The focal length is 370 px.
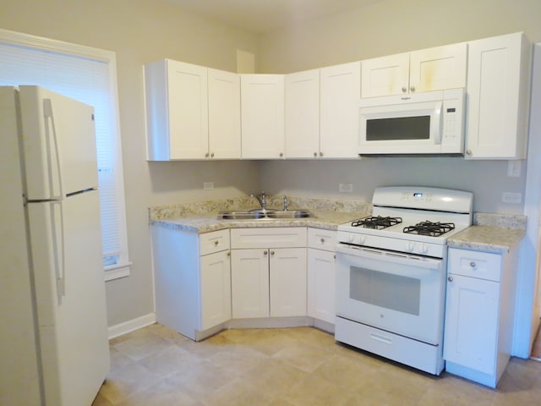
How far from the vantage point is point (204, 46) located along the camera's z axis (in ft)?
11.8

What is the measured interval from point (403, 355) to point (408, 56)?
2.13m

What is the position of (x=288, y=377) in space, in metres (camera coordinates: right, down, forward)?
(0.12, 1.17, 2.52)

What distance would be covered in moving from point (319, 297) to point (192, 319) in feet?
3.47

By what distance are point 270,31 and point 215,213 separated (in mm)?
2043

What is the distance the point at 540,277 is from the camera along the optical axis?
3.02 metres

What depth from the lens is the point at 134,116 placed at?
311 cm

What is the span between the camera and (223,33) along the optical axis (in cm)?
377

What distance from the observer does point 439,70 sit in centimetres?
263

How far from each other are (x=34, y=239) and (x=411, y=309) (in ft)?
7.36

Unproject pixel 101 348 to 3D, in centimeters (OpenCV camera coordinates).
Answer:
(-105, 91, 233)

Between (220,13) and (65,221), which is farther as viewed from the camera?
(220,13)

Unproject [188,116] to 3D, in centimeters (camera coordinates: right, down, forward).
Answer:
(-69, -72, 313)

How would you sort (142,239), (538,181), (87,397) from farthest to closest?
(142,239)
(538,181)
(87,397)

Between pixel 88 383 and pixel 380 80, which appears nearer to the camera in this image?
pixel 88 383

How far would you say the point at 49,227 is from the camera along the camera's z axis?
1.72 meters

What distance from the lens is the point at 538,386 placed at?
7.86ft

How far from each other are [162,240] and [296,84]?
6.02 feet

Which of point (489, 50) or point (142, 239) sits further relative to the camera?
point (142, 239)

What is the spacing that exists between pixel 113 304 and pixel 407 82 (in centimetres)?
288

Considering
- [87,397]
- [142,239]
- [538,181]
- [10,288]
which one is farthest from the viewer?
[142,239]

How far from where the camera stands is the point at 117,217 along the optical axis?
9.99ft

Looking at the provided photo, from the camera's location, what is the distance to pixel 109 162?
9.71 ft
